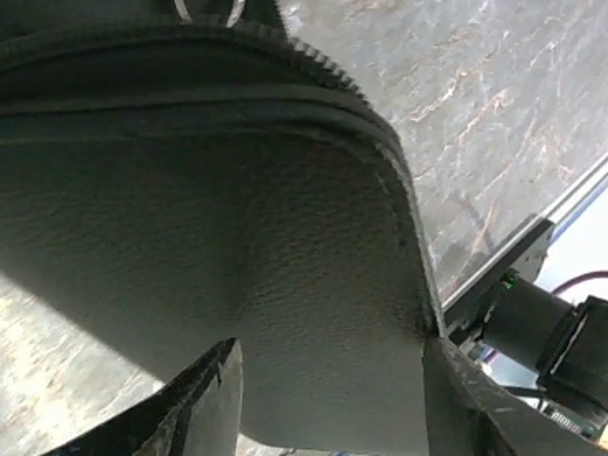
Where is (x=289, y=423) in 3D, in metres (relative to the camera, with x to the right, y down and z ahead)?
(-0.005, 0.074, 0.240)

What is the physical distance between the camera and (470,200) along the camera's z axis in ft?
1.37

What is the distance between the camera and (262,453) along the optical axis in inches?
13.74

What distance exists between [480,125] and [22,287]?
280mm

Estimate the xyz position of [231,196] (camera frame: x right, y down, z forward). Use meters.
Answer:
(-0.013, -0.006, 0.123)

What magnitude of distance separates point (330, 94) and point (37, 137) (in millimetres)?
53

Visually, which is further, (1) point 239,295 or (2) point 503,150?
(2) point 503,150

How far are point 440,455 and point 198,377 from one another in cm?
4.6

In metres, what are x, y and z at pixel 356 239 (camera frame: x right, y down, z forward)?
(0.011, 0.002, 0.128)

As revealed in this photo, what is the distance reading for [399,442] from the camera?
9.41 inches

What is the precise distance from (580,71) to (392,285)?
40.2 centimetres

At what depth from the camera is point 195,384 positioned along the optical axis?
0.360ft

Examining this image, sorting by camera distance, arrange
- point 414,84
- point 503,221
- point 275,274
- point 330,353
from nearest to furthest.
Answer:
point 275,274
point 330,353
point 414,84
point 503,221

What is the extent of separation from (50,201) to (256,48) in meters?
0.06

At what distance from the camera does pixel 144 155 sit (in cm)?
11.6

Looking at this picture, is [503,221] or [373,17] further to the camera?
[503,221]

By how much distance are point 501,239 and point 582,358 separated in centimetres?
11.1

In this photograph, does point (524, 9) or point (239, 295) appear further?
point (524, 9)

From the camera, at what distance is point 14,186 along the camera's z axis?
0.429 feet

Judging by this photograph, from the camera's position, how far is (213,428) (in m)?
0.11

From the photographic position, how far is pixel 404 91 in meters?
0.30

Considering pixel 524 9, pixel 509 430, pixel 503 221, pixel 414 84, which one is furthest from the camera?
pixel 503 221

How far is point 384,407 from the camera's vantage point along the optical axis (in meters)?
0.21
